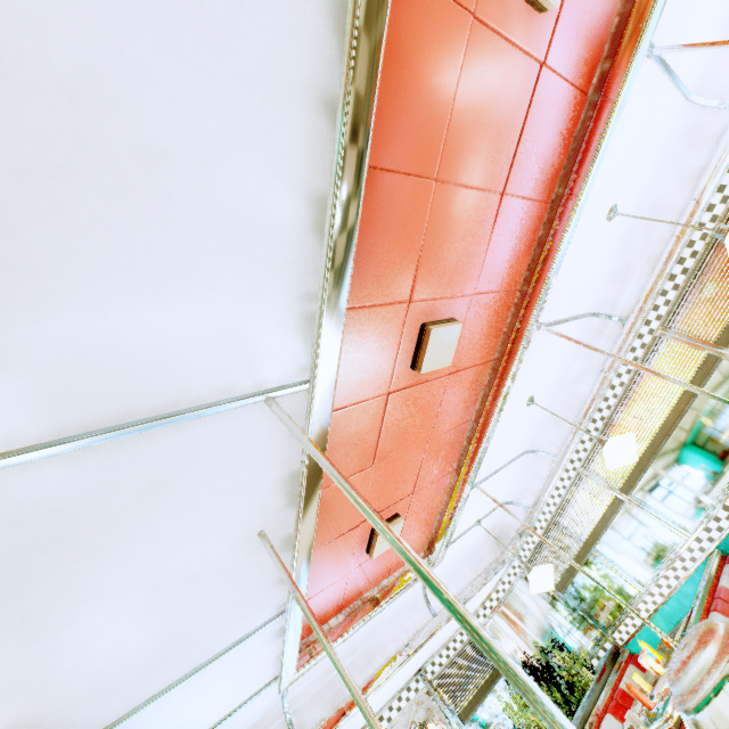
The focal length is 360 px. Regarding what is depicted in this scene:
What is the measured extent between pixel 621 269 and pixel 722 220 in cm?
84

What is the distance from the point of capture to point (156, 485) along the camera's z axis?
61.1 inches

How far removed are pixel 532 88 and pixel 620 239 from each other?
2.29 m

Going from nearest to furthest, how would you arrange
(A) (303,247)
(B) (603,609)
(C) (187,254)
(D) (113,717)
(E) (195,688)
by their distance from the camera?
(C) (187,254)
(A) (303,247)
(D) (113,717)
(E) (195,688)
(B) (603,609)

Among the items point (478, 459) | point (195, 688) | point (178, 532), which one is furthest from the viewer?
point (478, 459)

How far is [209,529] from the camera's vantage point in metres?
1.86

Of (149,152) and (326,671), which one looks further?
(326,671)

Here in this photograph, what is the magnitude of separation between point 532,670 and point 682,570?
7.75ft

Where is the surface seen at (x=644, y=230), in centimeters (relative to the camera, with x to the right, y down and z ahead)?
(285, -136, 371)

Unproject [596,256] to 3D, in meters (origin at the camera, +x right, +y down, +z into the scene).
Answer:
(2.21, -1.03, 3.48)

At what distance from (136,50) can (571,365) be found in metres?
4.71

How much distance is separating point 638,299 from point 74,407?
4829 millimetres

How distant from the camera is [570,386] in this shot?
4555mm

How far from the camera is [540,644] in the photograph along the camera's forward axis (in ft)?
17.9

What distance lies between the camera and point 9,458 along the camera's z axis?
114 centimetres

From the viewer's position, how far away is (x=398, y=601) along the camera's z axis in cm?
442

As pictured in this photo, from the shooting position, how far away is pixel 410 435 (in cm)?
299

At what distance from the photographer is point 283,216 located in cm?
137

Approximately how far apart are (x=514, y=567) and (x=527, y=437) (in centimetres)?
259

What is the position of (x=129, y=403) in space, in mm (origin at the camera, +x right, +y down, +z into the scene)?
(-855, 143, 1324)

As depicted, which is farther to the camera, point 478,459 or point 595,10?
point 478,459

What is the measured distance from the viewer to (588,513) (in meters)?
4.89
